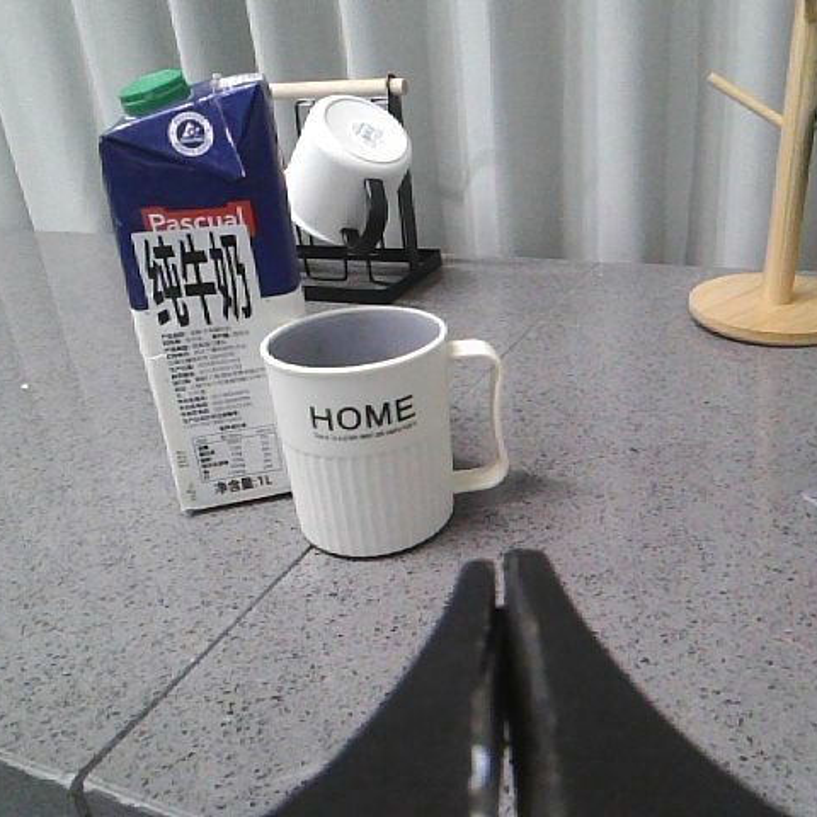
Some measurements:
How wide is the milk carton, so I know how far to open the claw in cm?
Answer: 8
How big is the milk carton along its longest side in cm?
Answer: 21
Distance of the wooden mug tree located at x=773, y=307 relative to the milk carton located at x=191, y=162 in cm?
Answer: 43
